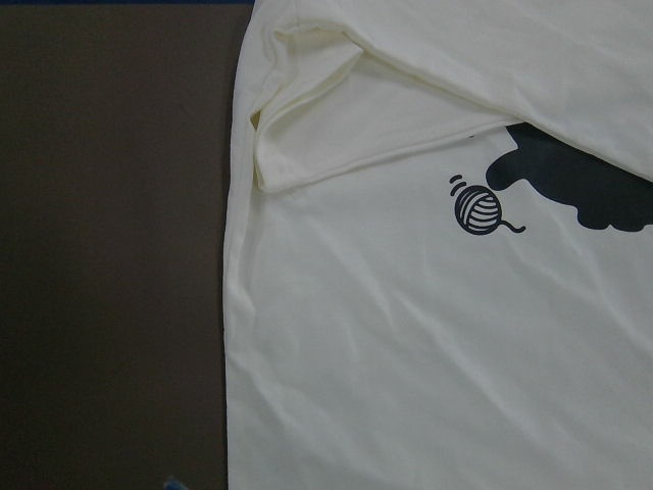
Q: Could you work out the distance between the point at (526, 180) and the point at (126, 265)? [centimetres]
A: 24.5
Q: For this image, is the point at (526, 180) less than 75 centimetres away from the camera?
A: Yes
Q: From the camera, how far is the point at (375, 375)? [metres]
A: 0.269
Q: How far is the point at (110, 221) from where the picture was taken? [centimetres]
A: 26.1
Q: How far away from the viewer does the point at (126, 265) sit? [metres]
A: 0.259
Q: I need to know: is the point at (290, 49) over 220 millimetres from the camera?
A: Yes
